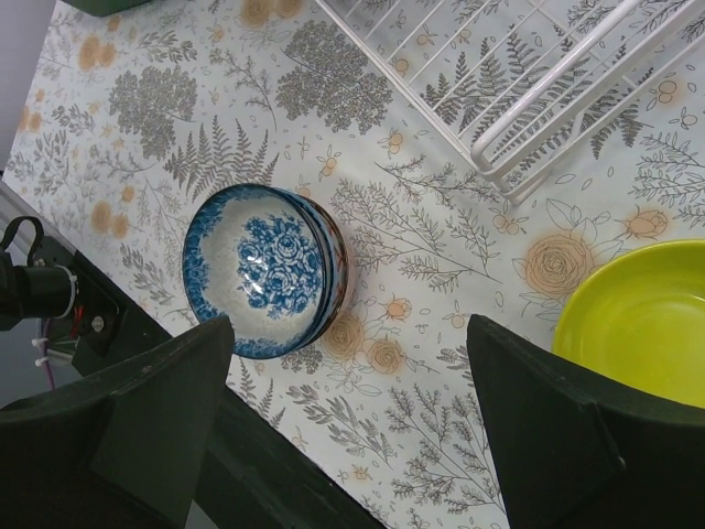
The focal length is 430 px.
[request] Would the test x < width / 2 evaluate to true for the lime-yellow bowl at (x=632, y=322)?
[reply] No.
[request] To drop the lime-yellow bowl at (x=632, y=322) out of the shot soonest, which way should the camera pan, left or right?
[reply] Left.
